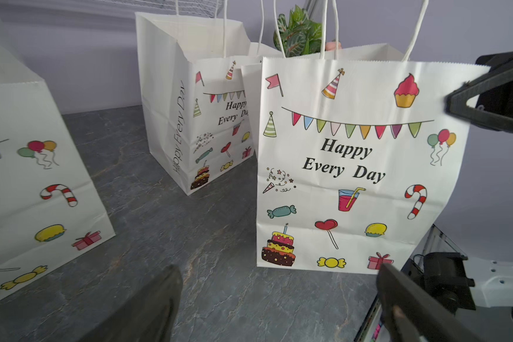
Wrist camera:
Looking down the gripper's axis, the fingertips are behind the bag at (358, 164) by 11.5 centimetres.
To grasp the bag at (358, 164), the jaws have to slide right.
